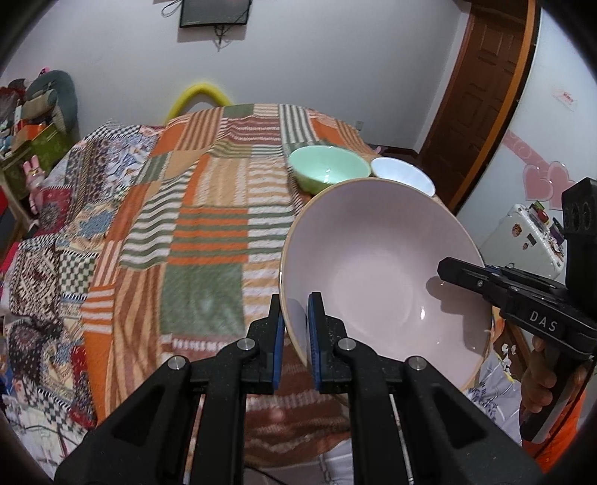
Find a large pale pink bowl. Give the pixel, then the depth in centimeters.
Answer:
[381,261], 17.4 centimeters

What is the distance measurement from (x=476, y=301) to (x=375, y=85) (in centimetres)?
191.0

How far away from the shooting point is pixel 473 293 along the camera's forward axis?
5.35 inches

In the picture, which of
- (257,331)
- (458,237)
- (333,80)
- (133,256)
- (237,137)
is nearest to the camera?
(257,331)

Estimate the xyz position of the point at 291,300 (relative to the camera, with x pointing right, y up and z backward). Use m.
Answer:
(-0.004, -0.029, -0.110)

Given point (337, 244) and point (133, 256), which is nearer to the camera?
point (337, 244)

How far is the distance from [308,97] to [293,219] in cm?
144.5

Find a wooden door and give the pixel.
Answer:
[481,93]

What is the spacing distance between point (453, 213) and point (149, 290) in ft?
5.28

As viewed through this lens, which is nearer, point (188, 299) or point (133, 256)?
point (188, 299)

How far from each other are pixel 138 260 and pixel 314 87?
5.196 feet

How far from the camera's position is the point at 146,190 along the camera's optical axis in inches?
17.43

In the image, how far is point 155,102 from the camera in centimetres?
102.6

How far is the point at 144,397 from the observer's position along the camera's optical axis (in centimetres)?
4.6

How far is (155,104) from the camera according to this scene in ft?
3.39

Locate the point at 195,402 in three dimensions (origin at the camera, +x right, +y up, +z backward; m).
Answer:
(-0.037, -0.058, -0.061)

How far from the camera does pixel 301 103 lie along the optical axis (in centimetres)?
143.0

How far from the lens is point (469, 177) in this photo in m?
1.08

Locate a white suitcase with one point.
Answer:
(522,239)

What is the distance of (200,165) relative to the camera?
1.417 feet
